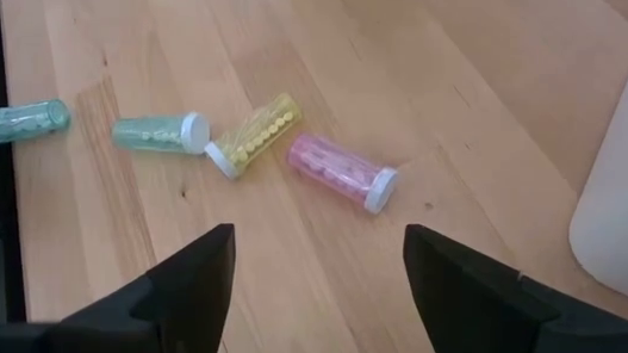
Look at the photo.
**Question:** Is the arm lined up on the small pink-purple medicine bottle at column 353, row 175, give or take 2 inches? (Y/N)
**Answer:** Y

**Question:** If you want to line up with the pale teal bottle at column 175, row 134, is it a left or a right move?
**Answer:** left

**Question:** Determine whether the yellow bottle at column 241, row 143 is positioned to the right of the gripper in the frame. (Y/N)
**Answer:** N

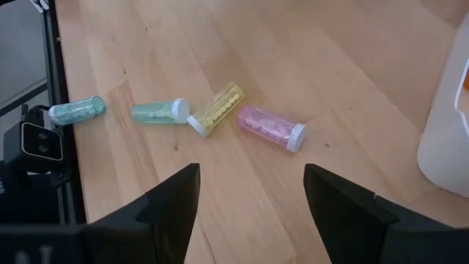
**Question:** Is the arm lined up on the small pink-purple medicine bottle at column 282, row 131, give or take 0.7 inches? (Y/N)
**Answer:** N

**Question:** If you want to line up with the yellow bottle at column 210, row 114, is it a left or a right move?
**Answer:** left

